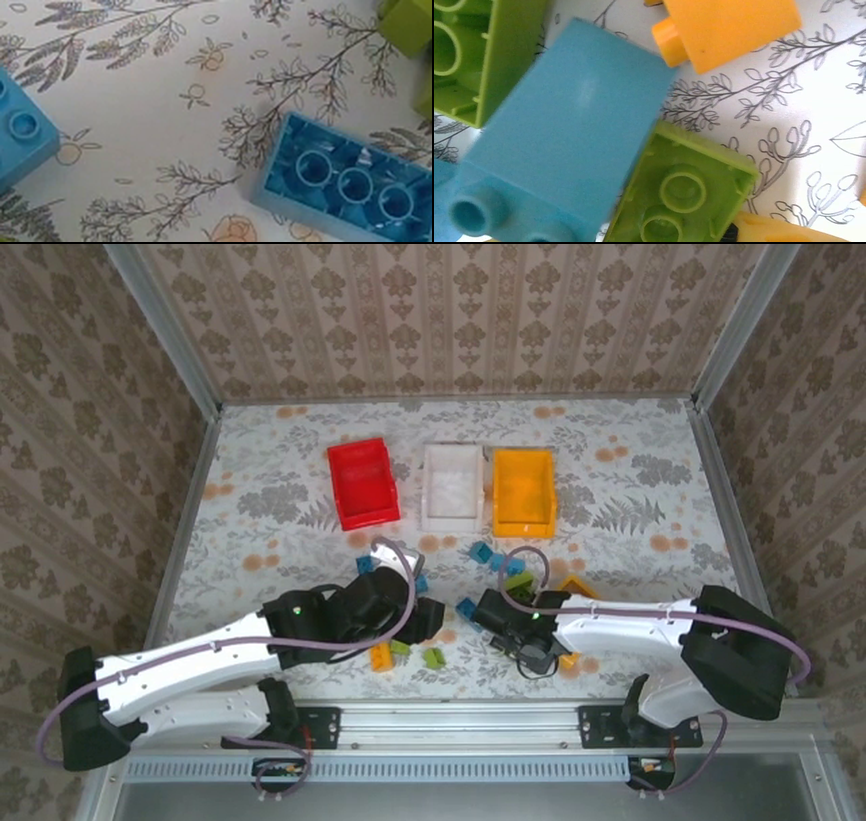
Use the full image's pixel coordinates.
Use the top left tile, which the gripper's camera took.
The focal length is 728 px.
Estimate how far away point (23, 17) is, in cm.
26.3
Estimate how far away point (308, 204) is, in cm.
25.0
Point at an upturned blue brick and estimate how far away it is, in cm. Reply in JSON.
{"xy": [349, 187], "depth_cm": 26.2}
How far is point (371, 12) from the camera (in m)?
0.302
